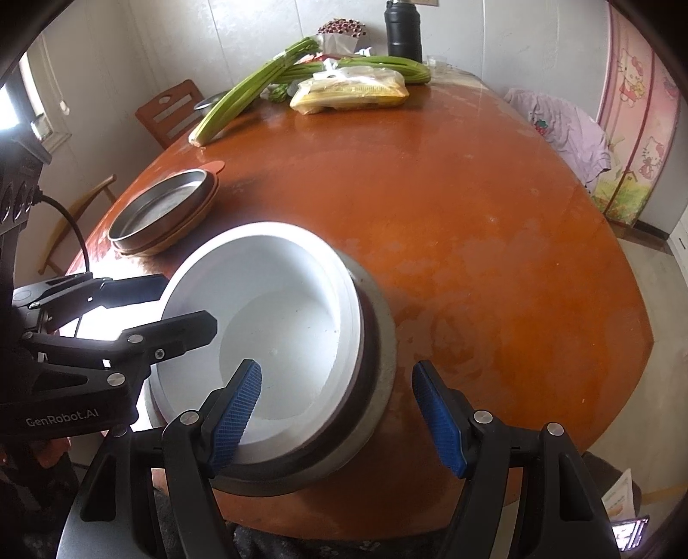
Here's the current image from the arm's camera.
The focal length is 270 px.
Query: If you measured from the camera, would the surface at [360, 488] or the surface at [418, 294] be closer?
Result: The surface at [360, 488].
Query: How far does the round white bowl at pixel [275, 326] lie from the point of view of this shot? Write "skip" for anything that's not in the picture.
Result: 152 mm.
